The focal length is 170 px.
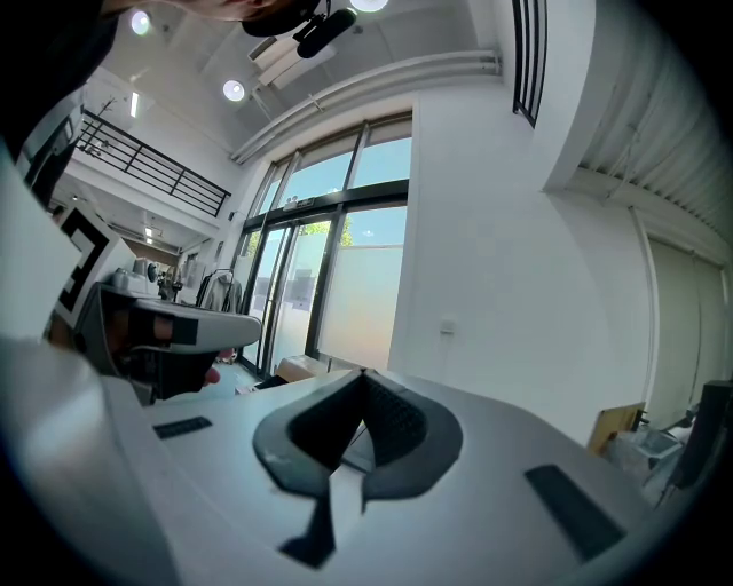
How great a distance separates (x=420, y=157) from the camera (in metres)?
1.413

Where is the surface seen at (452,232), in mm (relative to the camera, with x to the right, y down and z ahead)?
(642, -395, 1159)

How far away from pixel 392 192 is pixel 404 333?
1.458 metres

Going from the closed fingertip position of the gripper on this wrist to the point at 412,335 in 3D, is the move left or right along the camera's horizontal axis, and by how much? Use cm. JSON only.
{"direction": "right", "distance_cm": 33.1}

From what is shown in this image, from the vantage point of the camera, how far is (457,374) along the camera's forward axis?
37.70 inches

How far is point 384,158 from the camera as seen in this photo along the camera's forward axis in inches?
78.10

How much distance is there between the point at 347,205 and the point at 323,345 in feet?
5.481

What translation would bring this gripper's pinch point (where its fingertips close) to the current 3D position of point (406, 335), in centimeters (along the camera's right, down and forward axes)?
(28.5, 28.6, 103.6)

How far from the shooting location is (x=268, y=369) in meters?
2.020

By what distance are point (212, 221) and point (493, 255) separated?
200.01 inches

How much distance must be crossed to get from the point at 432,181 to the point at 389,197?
56.0 centimetres

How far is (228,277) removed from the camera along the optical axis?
2.263 meters

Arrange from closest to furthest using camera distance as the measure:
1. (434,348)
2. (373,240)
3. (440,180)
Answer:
(434,348) < (440,180) < (373,240)

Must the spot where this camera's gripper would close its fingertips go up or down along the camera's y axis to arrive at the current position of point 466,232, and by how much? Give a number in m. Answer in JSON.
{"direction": "up", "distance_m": 0.441}

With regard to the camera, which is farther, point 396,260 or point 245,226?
point 245,226

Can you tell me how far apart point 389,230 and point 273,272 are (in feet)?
5.744

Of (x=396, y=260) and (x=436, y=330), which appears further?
(x=396, y=260)

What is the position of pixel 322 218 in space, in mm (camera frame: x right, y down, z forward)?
(-578, -923, 2195)

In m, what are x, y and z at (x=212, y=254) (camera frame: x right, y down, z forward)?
(-3.451, -0.721, 3.111)

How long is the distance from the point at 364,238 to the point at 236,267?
9.291ft

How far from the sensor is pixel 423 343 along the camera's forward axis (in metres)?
1.095

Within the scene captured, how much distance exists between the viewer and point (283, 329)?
2.077 metres

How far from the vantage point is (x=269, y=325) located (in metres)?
2.144

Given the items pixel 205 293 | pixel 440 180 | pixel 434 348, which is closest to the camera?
pixel 434 348

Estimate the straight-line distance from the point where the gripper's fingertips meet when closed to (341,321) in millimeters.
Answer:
1643

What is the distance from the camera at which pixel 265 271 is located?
2490 millimetres

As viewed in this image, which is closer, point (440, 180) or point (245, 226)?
point (440, 180)
